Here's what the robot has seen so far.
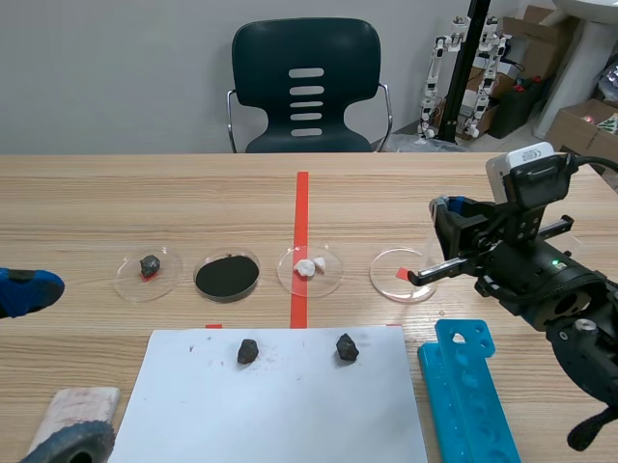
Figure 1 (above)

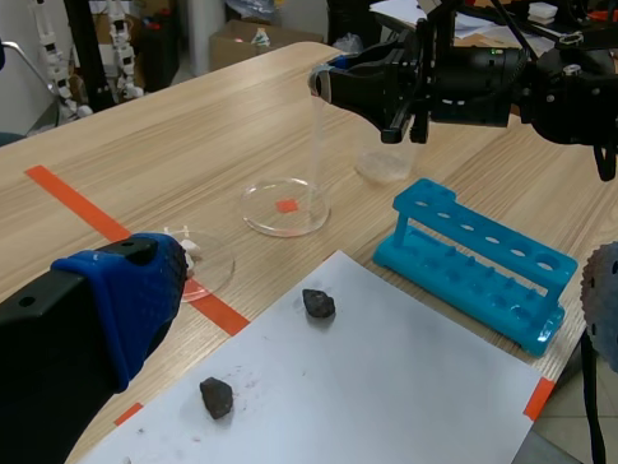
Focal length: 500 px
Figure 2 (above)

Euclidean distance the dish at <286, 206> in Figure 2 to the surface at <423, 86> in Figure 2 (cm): 20.1
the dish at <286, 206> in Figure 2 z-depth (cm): 51.8
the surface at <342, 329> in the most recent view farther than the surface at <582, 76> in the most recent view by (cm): 7.6
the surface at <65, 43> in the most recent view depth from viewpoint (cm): 178.6
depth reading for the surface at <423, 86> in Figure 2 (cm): 36.9
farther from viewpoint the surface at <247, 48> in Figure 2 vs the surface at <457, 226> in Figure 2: surface at <247, 48> in Figure 2
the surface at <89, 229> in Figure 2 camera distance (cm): 47.3
